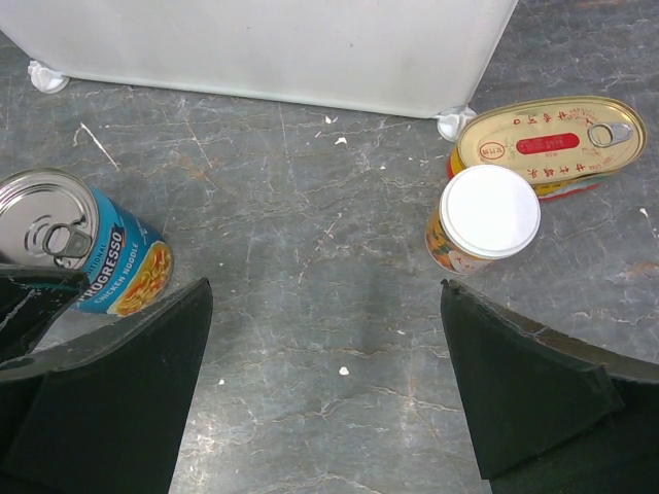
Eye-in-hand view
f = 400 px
Input: If the small white-topped can at <486, 218> stays put and the tall can at <58, 221> is nudged sideways toward it, is the tall can at <58, 221> nudged left or right?
Output: Right.
Input: Scanning the photo from its left edge to its right, does the centre come after or before the tall can at <58, 221>?
Output: After.
Input: Would it be wrong to say the small white-topped can at <486, 218> is in the right half of the picture?
Output: No.
